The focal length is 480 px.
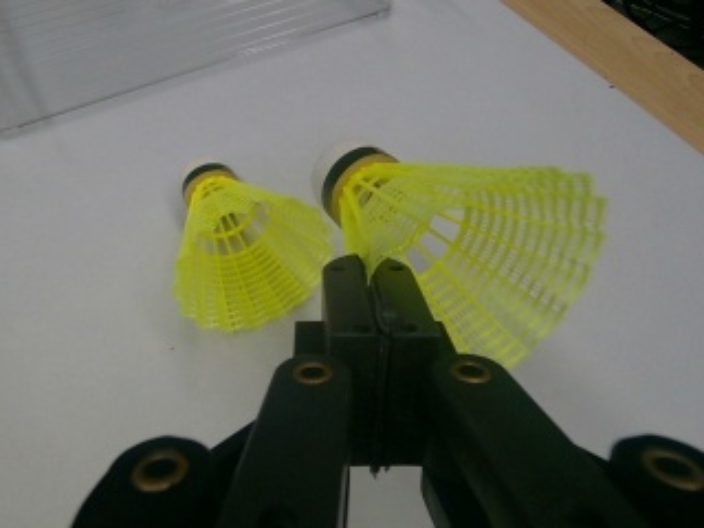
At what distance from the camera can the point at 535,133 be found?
0.903ft

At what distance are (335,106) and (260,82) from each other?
47mm

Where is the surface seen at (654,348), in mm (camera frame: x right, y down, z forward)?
(133, 37, 218)

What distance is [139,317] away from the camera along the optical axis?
20.0cm

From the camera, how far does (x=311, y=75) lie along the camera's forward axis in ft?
0.922

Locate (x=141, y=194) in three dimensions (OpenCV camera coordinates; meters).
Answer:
(-0.104, -0.034, 0.230)

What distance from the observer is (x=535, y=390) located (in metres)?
0.204

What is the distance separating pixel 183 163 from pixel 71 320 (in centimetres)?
9.4

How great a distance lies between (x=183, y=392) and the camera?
0.613 ft

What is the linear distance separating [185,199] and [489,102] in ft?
0.600

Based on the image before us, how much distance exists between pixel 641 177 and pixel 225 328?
0.232 meters

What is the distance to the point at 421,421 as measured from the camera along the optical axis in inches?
3.15

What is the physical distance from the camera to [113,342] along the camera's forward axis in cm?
19.4

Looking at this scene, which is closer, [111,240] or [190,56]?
[111,240]

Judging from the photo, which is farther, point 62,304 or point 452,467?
point 62,304

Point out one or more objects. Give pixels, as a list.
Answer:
- yellow shuttlecock (474, 247)

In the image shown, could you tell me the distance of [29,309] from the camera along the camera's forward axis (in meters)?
0.197

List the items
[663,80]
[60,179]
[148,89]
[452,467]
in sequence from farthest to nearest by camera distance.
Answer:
1. [663,80]
2. [148,89]
3. [60,179]
4. [452,467]
